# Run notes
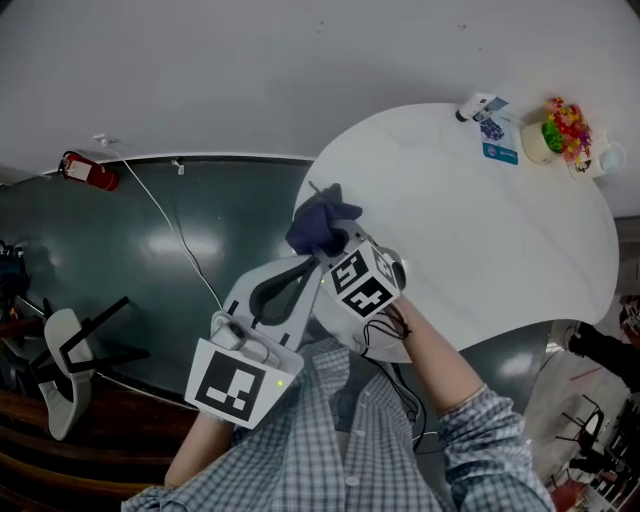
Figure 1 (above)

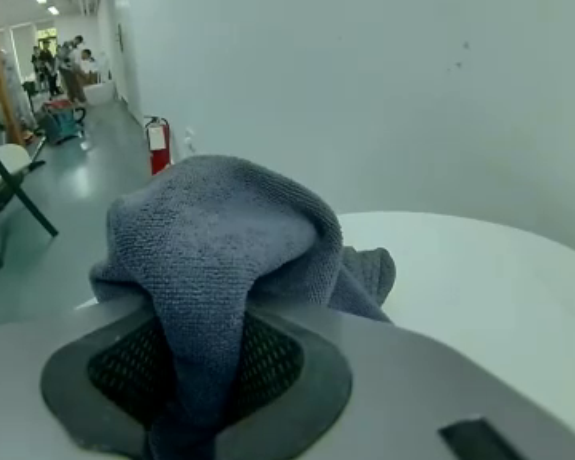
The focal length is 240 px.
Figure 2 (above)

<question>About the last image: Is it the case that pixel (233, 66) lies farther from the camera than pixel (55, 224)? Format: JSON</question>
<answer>{"estimate": false}</answer>
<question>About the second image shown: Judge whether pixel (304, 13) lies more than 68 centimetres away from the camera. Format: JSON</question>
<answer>{"estimate": false}</answer>
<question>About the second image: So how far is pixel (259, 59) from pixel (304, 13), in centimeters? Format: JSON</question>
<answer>{"estimate_cm": 17.8}</answer>
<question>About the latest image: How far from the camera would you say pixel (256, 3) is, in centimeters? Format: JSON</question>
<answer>{"estimate_cm": 42.3}</answer>
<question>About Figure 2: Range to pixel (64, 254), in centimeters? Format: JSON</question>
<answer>{"estimate_cm": 88.3}</answer>
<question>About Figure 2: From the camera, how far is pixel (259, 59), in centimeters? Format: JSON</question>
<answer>{"estimate_cm": 50.7}</answer>
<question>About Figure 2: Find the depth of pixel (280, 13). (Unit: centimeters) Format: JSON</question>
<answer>{"estimate_cm": 40.0}</answer>
